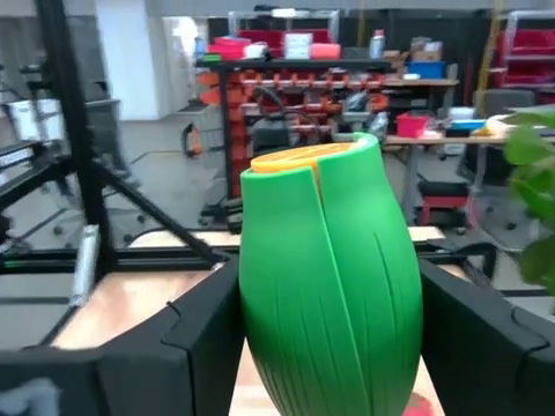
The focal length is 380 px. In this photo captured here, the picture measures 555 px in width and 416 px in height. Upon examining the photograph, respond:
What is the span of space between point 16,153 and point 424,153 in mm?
3392

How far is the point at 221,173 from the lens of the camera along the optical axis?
8.475 ft

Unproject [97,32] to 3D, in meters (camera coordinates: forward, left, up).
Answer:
(4.437, 2.097, 2.046)

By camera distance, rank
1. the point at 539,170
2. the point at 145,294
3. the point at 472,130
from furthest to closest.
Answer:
1. the point at 472,130
2. the point at 145,294
3. the point at 539,170

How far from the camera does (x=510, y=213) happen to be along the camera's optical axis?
2.723 m

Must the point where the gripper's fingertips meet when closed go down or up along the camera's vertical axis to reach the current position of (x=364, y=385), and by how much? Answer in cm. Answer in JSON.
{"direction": "down", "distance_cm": 1.7}

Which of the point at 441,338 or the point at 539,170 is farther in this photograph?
the point at 539,170

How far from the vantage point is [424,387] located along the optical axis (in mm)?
475

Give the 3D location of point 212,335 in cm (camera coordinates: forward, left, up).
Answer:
(6.9, 1.2, -2.4)

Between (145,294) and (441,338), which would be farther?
(145,294)

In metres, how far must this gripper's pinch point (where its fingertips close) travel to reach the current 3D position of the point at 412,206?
2.703

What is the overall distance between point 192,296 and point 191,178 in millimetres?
3502

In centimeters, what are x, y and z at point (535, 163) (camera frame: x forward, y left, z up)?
(22.7, -16.2, 2.8)

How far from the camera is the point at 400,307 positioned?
0.076 m

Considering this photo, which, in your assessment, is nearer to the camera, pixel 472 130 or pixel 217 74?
pixel 472 130

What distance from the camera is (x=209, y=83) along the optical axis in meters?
2.402

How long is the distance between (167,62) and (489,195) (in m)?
3.902

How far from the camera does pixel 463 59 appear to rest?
3.468 meters

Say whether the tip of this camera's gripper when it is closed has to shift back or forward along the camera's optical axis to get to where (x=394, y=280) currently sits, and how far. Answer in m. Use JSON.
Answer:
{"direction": "back", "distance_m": 0.034}

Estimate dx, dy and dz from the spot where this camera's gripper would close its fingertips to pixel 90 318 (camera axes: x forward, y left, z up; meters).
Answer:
(0.518, 0.322, -0.164)

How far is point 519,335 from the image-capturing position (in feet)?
0.199

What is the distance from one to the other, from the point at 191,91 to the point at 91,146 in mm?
4452

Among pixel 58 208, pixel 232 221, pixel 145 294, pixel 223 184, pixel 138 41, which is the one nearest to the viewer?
pixel 232 221

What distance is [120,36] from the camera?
4.463m

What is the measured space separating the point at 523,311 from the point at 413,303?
20 mm

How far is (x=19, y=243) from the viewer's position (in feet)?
2.629

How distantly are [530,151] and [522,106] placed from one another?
8.721 feet
